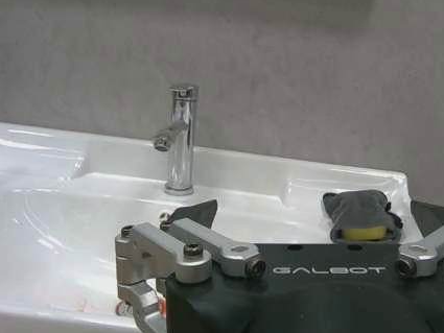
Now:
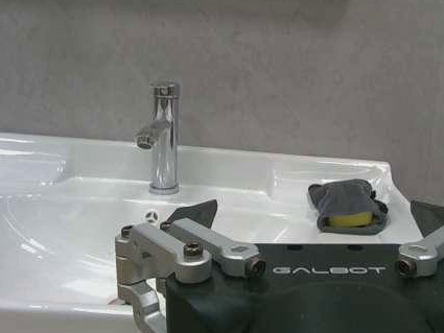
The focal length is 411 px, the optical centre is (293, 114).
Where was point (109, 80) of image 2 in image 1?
[129, 79]
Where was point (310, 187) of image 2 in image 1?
[325, 195]
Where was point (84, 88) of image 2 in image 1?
[104, 85]
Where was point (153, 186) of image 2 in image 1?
[168, 186]
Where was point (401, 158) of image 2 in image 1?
[419, 170]
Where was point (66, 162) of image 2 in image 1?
[84, 158]
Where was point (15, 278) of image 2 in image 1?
[31, 272]
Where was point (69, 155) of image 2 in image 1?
[87, 151]
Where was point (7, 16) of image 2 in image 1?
[33, 11]
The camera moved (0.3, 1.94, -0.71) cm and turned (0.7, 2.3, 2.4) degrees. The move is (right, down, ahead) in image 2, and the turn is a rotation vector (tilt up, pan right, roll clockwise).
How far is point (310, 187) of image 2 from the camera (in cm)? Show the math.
Match in image 1: (325, 195)
Lens distortion: small
Corrected for the turn = (325, 195) rotated by (-0.7, -2.3, -2.4) degrees = (312, 199)
Shift in y = 199 - 187 = 12 px
Pixels from centre = 199 - 114 = 85 px
Depth = (focal length × move down - pixels from centre × move ahead) / shift = (411 × 1.94 - 85 × (-0.71)) / 12 = (797.34 - (-60.35)) / 12 = 857.69 / 12 = 71.5 cm
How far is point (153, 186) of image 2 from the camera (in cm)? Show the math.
Match in image 1: (168, 186)
Lens distortion: small
Corrected for the turn = (168, 186) rotated by (-0.7, -2.3, -2.4) degrees = (153, 198)
Shift in y = 198 - 186 = 12 px
Pixels from centre = 198 - 114 = 84 px
Depth = (focal length × move down - pixels from centre × move ahead) / shift = (411 × 1.94 - 84 × (-0.71)) / 12 = (797.34 - (-59.64)) / 12 = 856.98 / 12 = 71.4 cm
